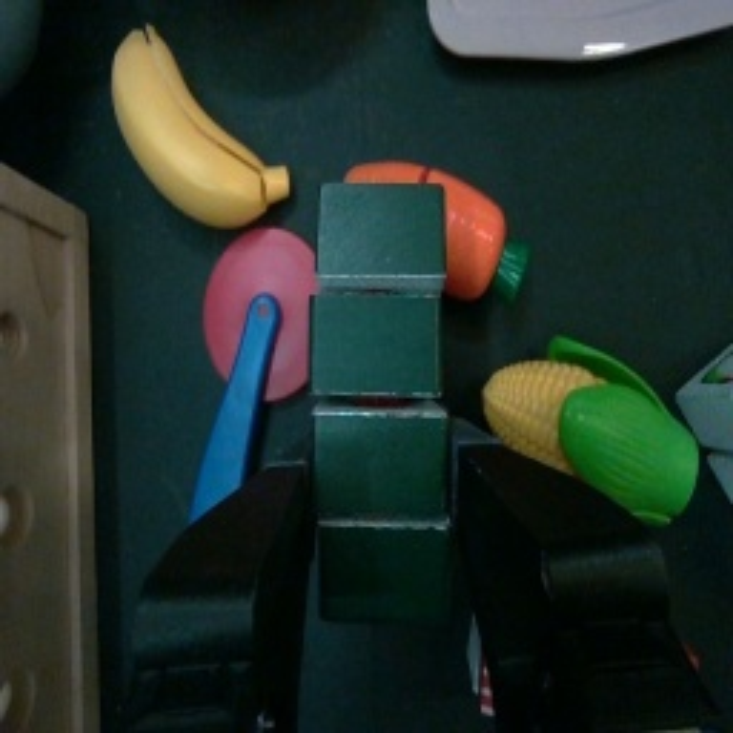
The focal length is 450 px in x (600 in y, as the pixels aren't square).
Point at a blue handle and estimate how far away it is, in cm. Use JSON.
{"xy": [256, 316], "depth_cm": 19.3}
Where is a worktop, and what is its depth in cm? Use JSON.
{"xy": [173, 402], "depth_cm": 21.0}
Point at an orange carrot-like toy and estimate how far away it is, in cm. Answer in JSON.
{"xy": [459, 224], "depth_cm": 17.3}
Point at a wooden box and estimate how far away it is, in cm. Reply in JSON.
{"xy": [52, 430], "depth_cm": 18.9}
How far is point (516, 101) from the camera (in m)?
0.203
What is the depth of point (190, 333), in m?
0.210
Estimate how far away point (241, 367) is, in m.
0.191
